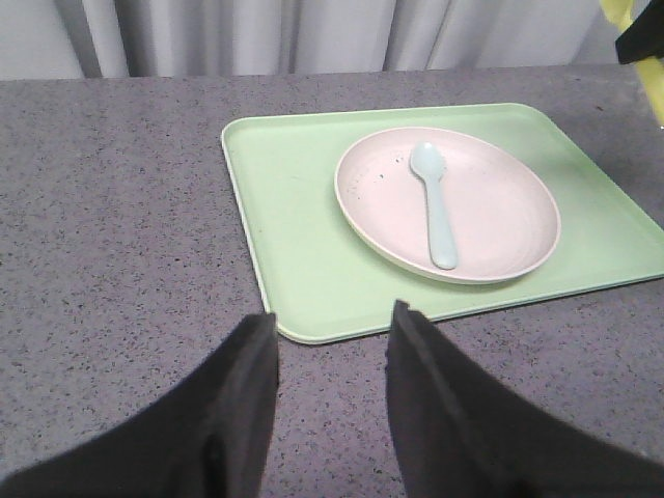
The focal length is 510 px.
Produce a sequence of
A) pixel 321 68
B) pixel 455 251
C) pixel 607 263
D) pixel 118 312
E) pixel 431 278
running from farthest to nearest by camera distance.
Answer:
pixel 321 68 → pixel 607 263 → pixel 455 251 → pixel 431 278 → pixel 118 312

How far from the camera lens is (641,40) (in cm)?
37.5

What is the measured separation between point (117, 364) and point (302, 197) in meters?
0.207

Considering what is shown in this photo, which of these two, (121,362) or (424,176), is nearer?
(121,362)

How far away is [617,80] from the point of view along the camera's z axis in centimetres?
73.0

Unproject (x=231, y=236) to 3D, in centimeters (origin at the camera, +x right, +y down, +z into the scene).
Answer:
(-8.3, 0.8, 41.9)

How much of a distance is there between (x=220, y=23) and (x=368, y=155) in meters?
0.255

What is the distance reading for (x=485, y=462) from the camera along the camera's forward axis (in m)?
0.065

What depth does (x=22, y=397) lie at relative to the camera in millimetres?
304

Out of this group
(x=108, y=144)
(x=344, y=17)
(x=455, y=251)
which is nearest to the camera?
(x=455, y=251)

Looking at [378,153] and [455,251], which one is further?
[378,153]

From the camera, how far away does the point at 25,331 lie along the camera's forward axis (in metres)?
0.336

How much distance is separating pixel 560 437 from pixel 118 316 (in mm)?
338

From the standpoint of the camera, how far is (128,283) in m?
0.373

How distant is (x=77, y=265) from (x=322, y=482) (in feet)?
0.765

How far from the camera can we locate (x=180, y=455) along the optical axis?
0.062 meters

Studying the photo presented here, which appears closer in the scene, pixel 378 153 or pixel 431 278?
pixel 431 278

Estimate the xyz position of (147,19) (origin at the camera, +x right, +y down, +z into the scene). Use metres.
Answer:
(-0.201, -0.225, 0.559)

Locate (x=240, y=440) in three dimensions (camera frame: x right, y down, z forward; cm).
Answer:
(-1.5, 3.5, 8.4)

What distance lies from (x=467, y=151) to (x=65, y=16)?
0.431 meters

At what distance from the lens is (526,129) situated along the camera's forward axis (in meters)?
0.596

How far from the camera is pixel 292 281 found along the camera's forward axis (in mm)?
391

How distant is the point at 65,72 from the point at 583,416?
57.7cm
